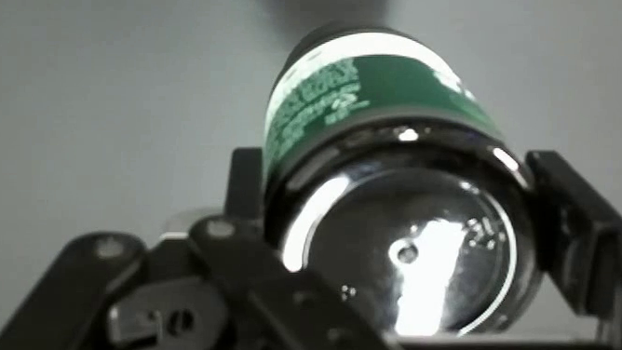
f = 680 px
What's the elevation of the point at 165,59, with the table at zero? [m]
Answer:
approx. 0.000m
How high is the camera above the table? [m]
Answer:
approx. 0.303m
